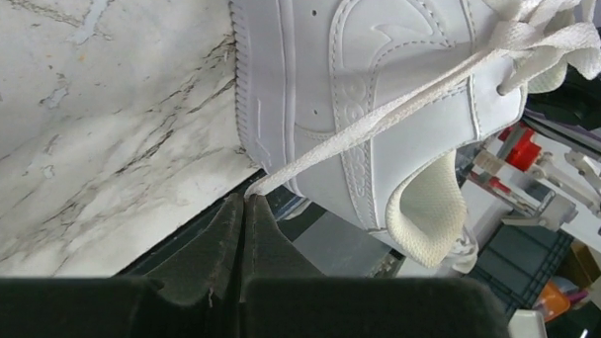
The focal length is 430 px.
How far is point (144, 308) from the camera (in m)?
0.04
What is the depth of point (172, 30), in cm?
15.9
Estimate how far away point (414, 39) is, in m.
0.13
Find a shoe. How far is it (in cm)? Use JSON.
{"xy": [401, 4], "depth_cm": 12.9}
